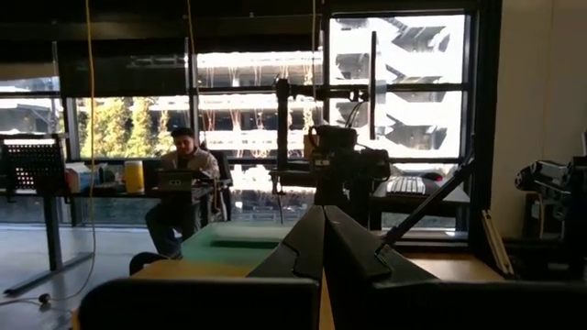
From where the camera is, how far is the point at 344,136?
657 millimetres

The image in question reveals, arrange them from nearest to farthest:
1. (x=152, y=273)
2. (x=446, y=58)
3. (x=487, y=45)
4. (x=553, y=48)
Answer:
(x=152, y=273) < (x=487, y=45) < (x=553, y=48) < (x=446, y=58)

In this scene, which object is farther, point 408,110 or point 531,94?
point 408,110

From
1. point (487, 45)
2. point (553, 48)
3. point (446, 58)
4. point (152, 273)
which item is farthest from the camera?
point (446, 58)

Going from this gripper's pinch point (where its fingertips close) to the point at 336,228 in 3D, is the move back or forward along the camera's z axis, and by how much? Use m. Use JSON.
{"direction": "back", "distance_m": 0.026}

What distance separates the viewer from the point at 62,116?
3.376 m

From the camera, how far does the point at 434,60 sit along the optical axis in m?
3.084

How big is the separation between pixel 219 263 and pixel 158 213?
1.963 metres

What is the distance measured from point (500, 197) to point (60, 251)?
4020 millimetres

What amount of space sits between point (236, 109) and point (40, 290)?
7.578 ft

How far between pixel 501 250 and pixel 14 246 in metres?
4.280

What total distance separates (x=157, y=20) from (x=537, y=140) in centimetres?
376.4

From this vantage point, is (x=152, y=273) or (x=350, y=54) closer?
(x=152, y=273)

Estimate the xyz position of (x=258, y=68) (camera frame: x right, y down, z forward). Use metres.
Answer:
(-0.412, -1.079, 3.202)

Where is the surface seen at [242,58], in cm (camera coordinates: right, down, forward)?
(-58.0, -118.7, 319.5)

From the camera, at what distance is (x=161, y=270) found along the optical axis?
0.561 m

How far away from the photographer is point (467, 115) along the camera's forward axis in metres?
3.094

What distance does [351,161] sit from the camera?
0.600 meters

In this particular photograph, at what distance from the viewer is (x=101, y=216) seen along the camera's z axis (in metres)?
3.368

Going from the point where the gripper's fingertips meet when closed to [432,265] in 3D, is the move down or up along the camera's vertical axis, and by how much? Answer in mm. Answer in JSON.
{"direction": "down", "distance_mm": 203}

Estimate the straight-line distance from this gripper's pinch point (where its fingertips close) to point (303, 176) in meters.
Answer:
1.066

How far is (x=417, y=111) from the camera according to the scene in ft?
10.343

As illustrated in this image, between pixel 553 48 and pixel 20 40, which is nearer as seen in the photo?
pixel 553 48

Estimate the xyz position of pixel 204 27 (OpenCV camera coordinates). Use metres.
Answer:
(-0.957, -1.464, 3.061)

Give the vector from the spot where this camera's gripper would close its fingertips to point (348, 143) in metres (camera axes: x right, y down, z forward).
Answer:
(0.103, -0.073, 0.541)

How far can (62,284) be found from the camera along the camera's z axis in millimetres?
2396

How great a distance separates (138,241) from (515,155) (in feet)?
12.417
